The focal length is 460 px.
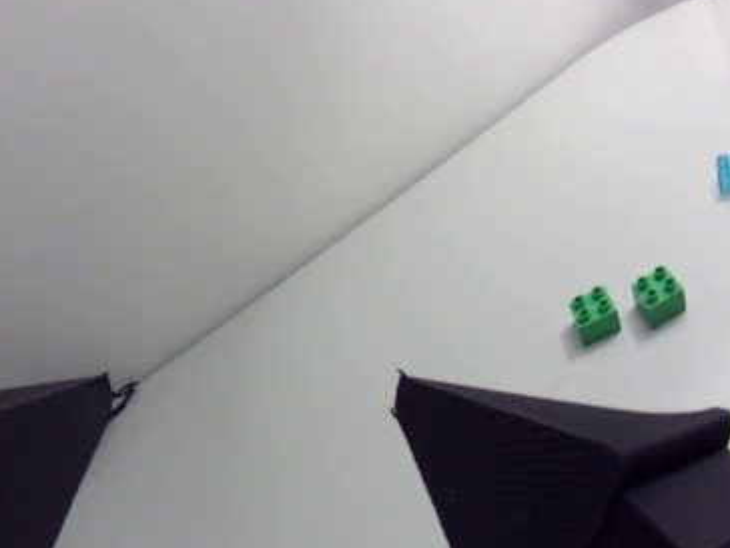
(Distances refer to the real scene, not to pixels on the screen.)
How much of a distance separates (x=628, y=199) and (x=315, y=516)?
0.39 meters

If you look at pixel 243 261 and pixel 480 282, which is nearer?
pixel 480 282

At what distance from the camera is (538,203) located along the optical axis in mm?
491

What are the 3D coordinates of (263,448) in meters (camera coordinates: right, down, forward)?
(-0.092, 0.170, 0.412)

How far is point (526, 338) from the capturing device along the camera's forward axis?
0.34m

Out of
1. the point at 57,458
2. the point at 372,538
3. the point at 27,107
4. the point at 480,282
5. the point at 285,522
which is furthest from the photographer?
the point at 27,107

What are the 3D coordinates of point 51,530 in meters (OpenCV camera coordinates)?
(-0.057, 0.052, 0.063)

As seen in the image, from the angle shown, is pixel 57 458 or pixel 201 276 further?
pixel 201 276

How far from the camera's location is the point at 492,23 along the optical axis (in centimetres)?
76.4

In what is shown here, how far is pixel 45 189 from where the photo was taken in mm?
629

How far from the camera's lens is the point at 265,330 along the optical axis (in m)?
0.66

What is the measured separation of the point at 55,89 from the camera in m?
0.58

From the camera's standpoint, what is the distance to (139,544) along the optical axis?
1.178ft

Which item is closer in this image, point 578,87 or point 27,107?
point 27,107

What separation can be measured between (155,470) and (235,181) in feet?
1.54

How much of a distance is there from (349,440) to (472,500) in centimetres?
29.6

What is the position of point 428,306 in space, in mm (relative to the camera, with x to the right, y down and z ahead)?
(65, 32, 463)

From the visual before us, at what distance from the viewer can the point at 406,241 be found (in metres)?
0.62

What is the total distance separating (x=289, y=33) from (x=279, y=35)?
0.68 inches

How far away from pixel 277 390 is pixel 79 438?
16.76 inches

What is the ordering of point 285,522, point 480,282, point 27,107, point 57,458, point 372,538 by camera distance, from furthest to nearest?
point 27,107, point 480,282, point 285,522, point 372,538, point 57,458

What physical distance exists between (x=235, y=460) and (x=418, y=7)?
0.76 meters

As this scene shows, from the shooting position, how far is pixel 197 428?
0.51m
